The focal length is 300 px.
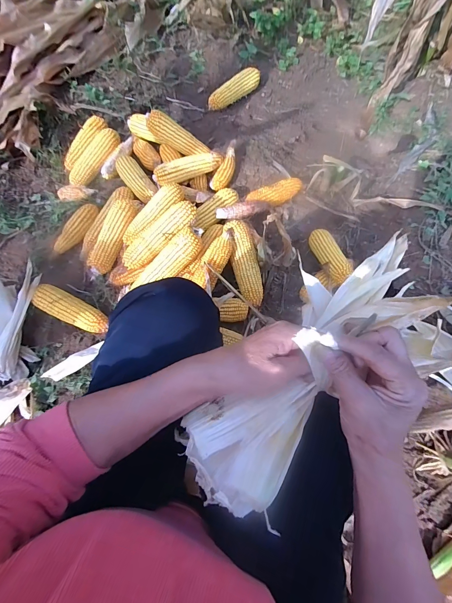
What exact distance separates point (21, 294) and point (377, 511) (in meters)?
0.78

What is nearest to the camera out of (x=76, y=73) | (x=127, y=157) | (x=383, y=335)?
(x=383, y=335)

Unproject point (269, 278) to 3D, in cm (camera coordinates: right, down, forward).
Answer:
(11.1, -5.9, 75.6)

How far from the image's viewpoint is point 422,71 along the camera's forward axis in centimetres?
106.5

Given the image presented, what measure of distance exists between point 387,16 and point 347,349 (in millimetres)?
1516

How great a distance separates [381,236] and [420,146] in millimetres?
340

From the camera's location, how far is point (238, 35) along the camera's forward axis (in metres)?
1.03

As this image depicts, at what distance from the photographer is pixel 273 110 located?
101.0cm

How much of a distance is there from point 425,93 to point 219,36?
75.8 cm

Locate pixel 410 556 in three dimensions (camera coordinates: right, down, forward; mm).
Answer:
(159, 220, 254)

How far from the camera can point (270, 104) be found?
101.7cm

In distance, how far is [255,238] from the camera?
70.6 centimetres

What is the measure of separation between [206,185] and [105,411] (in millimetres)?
713

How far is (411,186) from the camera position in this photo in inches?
35.02

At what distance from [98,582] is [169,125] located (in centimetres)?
90.4

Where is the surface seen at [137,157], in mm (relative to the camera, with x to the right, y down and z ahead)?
(-258, -422, 865)

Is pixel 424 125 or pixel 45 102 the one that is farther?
pixel 424 125

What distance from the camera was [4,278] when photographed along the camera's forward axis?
825 millimetres

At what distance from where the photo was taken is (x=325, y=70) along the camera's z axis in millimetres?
1073

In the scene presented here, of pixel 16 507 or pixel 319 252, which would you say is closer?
pixel 16 507

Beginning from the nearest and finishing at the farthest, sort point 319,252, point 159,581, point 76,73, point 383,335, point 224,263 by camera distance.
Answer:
point 159,581
point 383,335
point 224,263
point 319,252
point 76,73

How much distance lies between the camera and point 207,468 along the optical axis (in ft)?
0.94

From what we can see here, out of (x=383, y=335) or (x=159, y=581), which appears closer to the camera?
(x=159, y=581)
